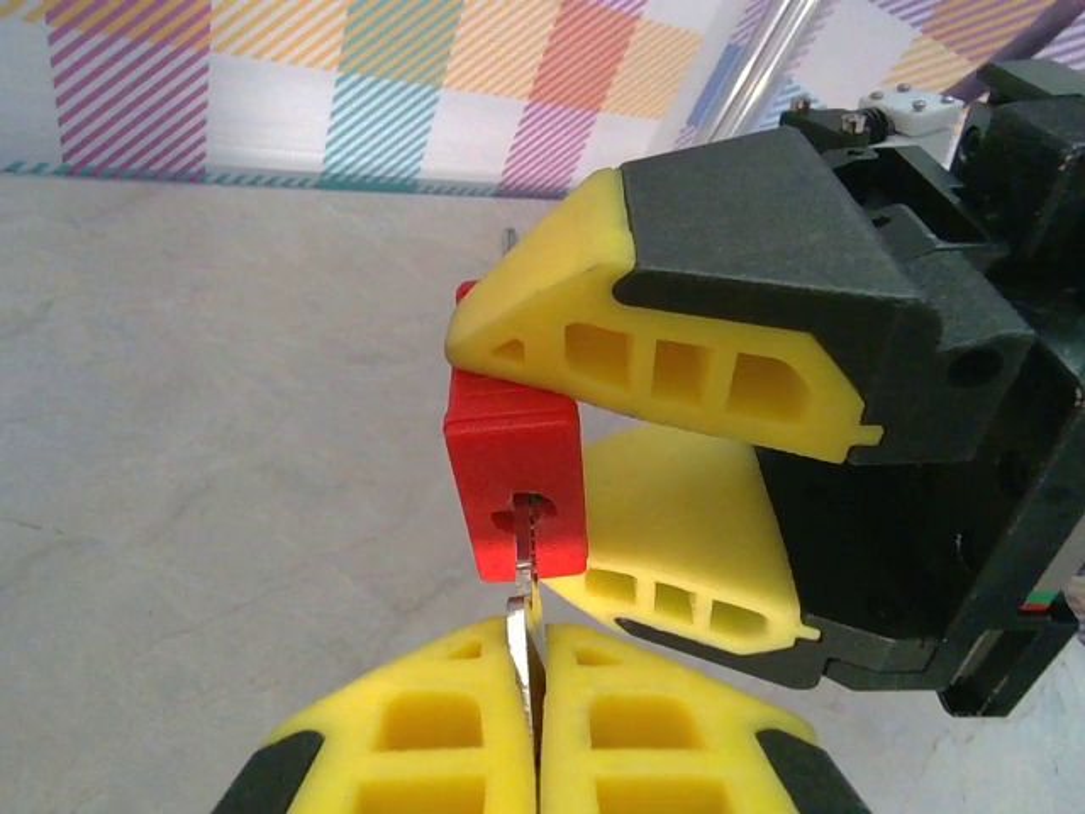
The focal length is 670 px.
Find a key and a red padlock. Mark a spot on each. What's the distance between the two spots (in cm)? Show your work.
Key: pixel (523, 633), depth ≈ 8.0 cm
Red padlock: pixel (495, 445), depth ≈ 9.9 cm
Difference in the image plane ≈ 2.2 cm
Depth difference = 9.9 - 8.0 = 1.9 cm
Distance = sqrt(difference in the image plane^2 + depth difference^2) = sqrt(2.2^2 + 1.9^2) = 2.9 cm
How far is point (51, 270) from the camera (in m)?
0.365
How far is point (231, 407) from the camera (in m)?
0.347
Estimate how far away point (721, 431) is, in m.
0.093
